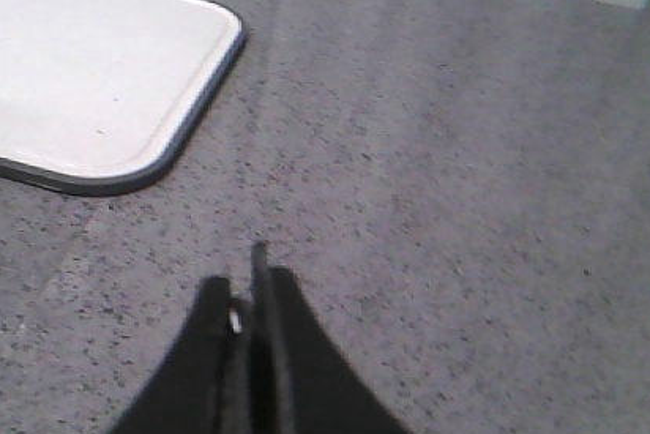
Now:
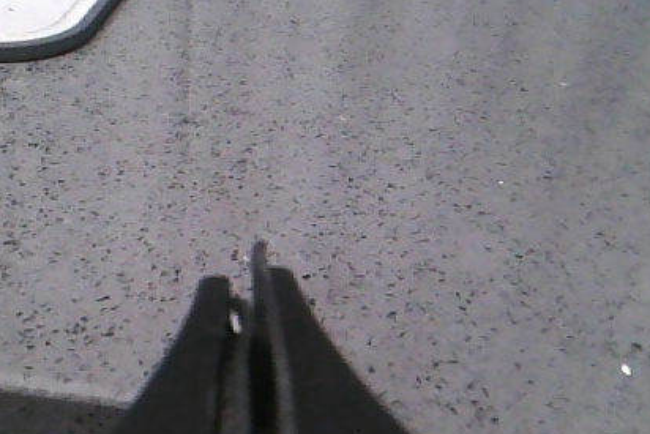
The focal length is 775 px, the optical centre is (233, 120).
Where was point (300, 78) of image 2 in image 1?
[365, 239]
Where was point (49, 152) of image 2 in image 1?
[122, 322]
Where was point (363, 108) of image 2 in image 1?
[423, 287]
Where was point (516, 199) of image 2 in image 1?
[561, 431]
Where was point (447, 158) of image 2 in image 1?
[499, 367]
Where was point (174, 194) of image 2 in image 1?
hidden
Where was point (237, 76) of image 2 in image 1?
[304, 232]
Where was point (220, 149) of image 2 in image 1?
hidden
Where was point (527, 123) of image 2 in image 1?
[586, 324]
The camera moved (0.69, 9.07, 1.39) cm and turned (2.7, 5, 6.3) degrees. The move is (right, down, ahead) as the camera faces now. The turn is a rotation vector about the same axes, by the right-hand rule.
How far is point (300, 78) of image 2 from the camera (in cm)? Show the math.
In image 1: (365, 239)
Lens distortion: small
Without the rotation = (365, 239) rotated by (-2.7, -5, -6.3) degrees = (311, 264)
Disparity in y = 264 - 78 = 186 px
Pixels from centre = 264 - 120 = 144 px
Depth = (focal length * move down - pixels from centre * move ahead) / disparity = (775 * 9.07 - 144 * 1.39) / 186 = (7029.25 - 200.16) / 186 = 6829.09 / 186 = 36.7 cm
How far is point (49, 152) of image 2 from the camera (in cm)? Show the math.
In image 1: (122, 322)
Lens distortion: small
Without the rotation = (122, 322) rotated by (-2.7, -5, -6.3) degrees = (76, 380)
Disparity in y = 380 - 152 = 228 px
Pixels from centre = 380 - 120 = 260 px
Depth = (focal length * move down - pixels from centre * move ahead) / disparity = (775 * 9.07 - 260 * 1.39) / 228 = (7029.25 - 361.4) / 228 = 6667.85 / 228 = 29.2 cm
